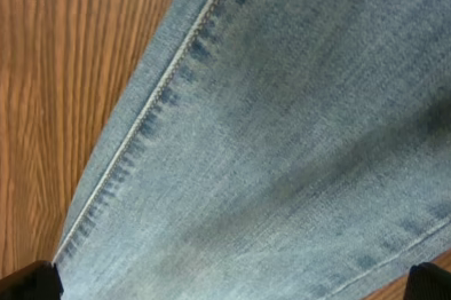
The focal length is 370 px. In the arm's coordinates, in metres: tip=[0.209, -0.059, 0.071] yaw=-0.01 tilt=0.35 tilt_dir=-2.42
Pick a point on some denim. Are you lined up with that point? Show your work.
Denim: at (358, 102)
Where the gripper would land: (283, 115)
Gap right in the image ≈ 0.028 m
Gap up in the image ≈ 0.012 m
Image right, in the arm's axes = (cos(yaw), sin(yaw)) = (cos(-0.01), sin(-0.01)) = (1.000, -0.010)
Image up, in the arm's axes = (-sin(yaw), cos(yaw)) = (0.010, 1.000)
Move = gap right * image right + gap up * image up = 0.028 * (1.000, -0.010) + 0.012 * (0.010, 1.000) = (0.028, 0.012) m
Target = tip + move = (0.209, -0.059) + (0.028, 0.012) = (0.237, -0.047) m
Length of the move = sqrt(0.028^2 + 0.012^2) = 0.030 m
Lined up (within 0.02 m)? 0.030 >= 0.02, so no
